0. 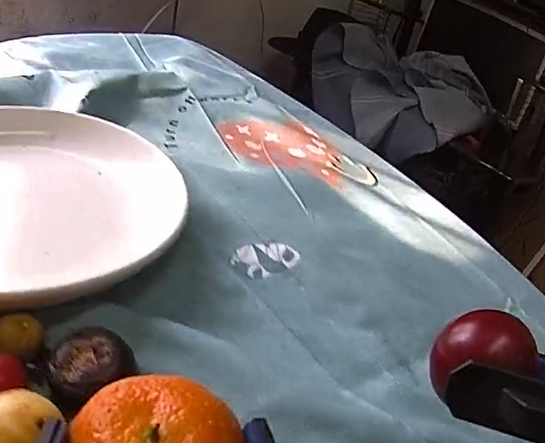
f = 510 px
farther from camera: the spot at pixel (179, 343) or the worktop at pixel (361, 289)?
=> Between the worktop at pixel (361, 289) and the spot at pixel (179, 343), the one that lies farther from the camera is the worktop at pixel (361, 289).
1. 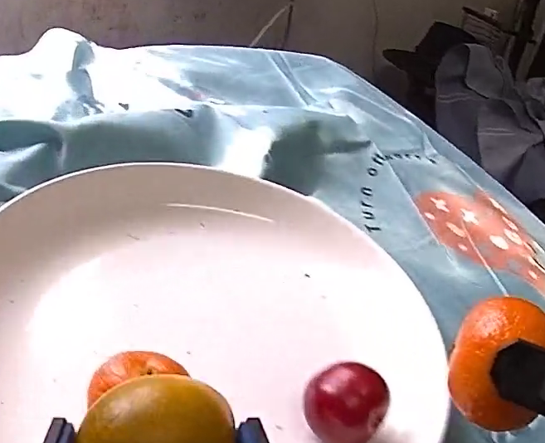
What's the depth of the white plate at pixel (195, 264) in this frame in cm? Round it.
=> Relative to the camera, the white plate at pixel (195, 264) sits at a depth of 30 cm.
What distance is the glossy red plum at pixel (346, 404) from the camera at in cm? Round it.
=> Relative to the camera, the glossy red plum at pixel (346, 404) sits at a depth of 21 cm.
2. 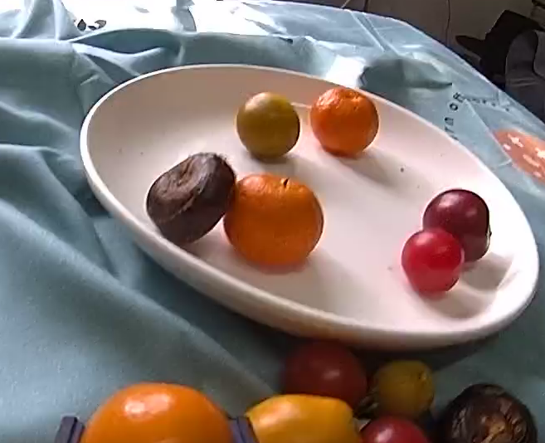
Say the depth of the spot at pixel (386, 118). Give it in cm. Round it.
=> Seen from the camera, the spot at pixel (386, 118) lies at a depth of 37 cm.
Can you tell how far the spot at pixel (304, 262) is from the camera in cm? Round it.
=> Judging by eye, the spot at pixel (304, 262) is 24 cm from the camera.
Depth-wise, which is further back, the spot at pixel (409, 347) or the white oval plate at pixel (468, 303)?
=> Comparing the spot at pixel (409, 347) with the white oval plate at pixel (468, 303), the object at greater depth is the white oval plate at pixel (468, 303).
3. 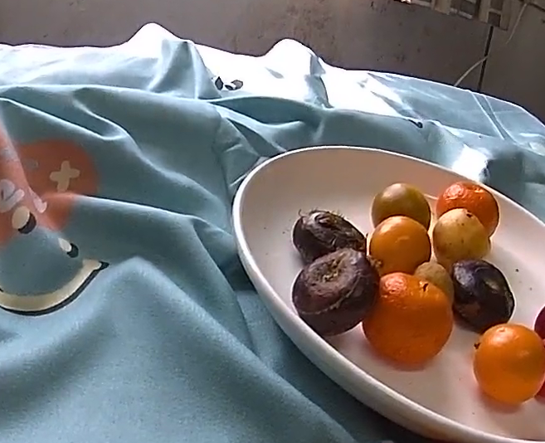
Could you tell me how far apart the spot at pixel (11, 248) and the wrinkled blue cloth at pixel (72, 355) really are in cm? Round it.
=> In the real scene, the spot at pixel (11, 248) and the wrinkled blue cloth at pixel (72, 355) are separated by 8 cm, point to point.
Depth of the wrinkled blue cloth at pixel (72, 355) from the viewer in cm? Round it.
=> From the lens, the wrinkled blue cloth at pixel (72, 355) is about 20 cm away.
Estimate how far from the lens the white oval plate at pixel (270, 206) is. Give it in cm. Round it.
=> In camera coordinates, the white oval plate at pixel (270, 206) has a depth of 30 cm.
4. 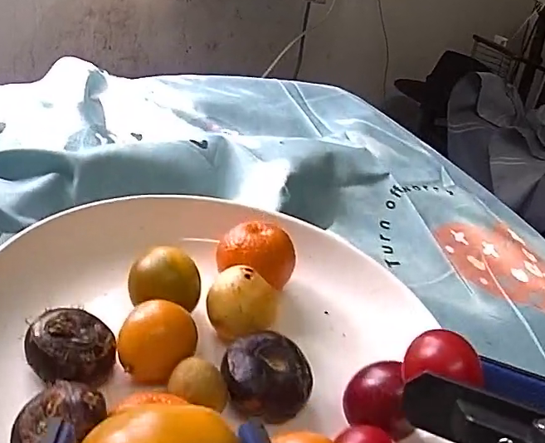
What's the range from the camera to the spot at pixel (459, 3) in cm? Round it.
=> The distance between the lens and the spot at pixel (459, 3) is 133 cm.
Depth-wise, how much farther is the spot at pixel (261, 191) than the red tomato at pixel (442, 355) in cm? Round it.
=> Measured from the camera, the spot at pixel (261, 191) sits behind the red tomato at pixel (442, 355) by 22 cm.
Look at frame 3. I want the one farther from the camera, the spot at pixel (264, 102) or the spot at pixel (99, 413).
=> Checking the spot at pixel (264, 102) against the spot at pixel (99, 413), the farther from the camera turns out to be the spot at pixel (264, 102).
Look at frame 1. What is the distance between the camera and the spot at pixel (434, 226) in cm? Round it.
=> The spot at pixel (434, 226) lies at roughly 41 cm from the camera.
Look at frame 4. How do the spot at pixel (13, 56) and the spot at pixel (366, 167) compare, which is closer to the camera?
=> Depth-wise, of the spot at pixel (13, 56) and the spot at pixel (366, 167), the nearer is the spot at pixel (366, 167).
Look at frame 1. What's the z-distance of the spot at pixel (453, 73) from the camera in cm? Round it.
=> The distance from the camera to the spot at pixel (453, 73) is 111 cm.
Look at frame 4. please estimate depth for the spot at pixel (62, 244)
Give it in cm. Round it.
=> Seen from the camera, the spot at pixel (62, 244) lies at a depth of 27 cm.
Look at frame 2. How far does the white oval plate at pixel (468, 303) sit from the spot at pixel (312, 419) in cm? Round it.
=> A string stretched from the spot at pixel (312, 419) to the white oval plate at pixel (468, 303) would measure 13 cm.
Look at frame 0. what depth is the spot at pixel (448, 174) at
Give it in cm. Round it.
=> The camera sees the spot at pixel (448, 174) at a depth of 105 cm.
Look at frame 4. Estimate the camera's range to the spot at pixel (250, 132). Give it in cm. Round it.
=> The distance from the camera to the spot at pixel (250, 132) is 52 cm.
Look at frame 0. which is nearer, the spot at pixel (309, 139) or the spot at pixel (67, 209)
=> Checking the spot at pixel (309, 139) against the spot at pixel (67, 209), the one with less depth is the spot at pixel (67, 209).
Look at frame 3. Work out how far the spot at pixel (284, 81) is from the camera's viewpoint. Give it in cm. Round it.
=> The spot at pixel (284, 81) is at a depth of 54 cm.
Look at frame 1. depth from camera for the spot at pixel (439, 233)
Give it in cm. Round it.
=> The range from the camera to the spot at pixel (439, 233) is 40 cm.
